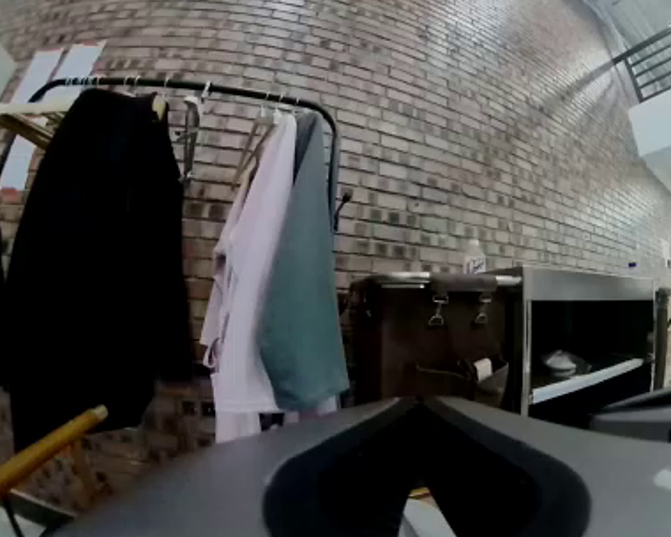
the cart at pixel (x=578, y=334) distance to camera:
87.1 cm
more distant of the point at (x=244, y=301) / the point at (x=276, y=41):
The point at (x=276, y=41)
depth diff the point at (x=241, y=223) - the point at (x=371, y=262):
-46.0 cm
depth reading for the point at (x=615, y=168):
130.6 cm
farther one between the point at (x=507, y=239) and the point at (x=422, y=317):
The point at (x=507, y=239)
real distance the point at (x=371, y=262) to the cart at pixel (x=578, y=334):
103.1 cm
